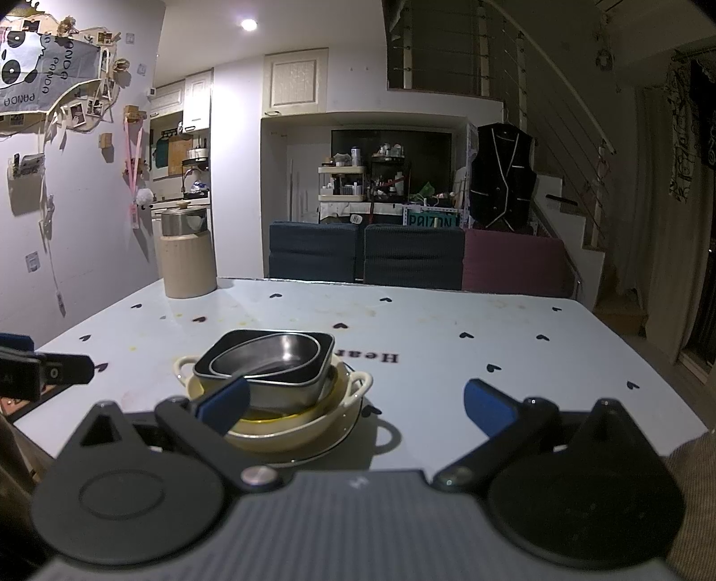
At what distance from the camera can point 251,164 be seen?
210.3 cm

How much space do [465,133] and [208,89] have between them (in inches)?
74.96

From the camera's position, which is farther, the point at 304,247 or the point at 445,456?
the point at 304,247

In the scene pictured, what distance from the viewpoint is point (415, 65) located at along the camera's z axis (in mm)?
1701

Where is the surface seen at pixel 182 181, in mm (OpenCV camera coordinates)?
(-1498, -1088, 2395)

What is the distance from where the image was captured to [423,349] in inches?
21.16

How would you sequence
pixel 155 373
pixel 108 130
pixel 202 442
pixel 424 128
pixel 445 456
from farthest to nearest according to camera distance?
pixel 424 128 → pixel 108 130 → pixel 155 373 → pixel 445 456 → pixel 202 442

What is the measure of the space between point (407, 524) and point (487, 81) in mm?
2290

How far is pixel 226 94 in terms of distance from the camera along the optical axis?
1.928 metres

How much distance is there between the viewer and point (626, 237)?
186.2 centimetres

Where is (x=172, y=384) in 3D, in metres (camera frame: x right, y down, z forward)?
(-0.268, 0.106, 0.418)

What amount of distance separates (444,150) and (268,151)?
127.3 cm

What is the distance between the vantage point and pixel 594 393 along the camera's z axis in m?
0.401

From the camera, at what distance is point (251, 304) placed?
0.709 m

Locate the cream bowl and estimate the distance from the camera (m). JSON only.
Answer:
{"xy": [309, 429], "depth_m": 0.295}

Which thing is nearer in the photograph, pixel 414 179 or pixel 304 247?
pixel 304 247

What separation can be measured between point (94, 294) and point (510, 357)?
1354 millimetres

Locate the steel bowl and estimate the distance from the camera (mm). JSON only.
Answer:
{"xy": [273, 358], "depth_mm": 367}
